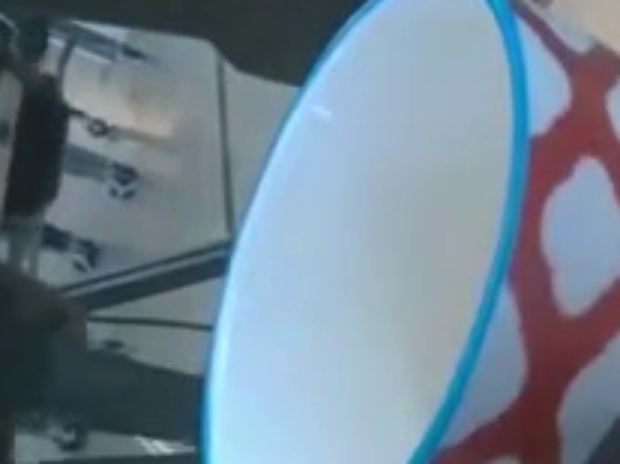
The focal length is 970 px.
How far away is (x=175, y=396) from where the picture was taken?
0.729ft

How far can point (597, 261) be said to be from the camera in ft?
0.326

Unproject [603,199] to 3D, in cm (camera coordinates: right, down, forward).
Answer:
(3.1, -0.4, 10.1)

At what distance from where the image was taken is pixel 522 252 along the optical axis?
3.81 inches

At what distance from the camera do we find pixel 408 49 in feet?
0.468

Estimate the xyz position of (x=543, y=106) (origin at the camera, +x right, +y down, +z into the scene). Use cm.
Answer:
(2.5, -1.4, 10.3)

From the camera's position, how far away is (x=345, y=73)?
15.4 centimetres

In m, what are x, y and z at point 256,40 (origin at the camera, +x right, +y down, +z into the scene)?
(-0.027, -0.110, 0.604)

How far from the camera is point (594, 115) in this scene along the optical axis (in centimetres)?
10.6

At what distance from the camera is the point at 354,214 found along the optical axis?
163 mm

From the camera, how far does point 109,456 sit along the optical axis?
0.213m

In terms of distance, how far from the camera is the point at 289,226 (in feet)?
0.544
